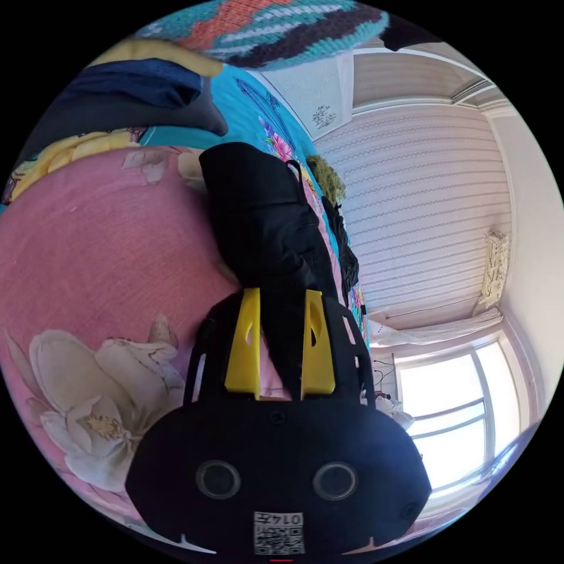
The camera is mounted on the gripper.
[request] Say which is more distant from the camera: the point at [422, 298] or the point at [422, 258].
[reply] point at [422, 298]
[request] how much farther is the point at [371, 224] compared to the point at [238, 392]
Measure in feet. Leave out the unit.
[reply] 5.0
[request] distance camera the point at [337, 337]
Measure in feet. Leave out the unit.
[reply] 0.3
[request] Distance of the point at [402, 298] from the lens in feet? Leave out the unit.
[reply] 6.1
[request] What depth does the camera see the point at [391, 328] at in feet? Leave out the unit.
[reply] 6.5
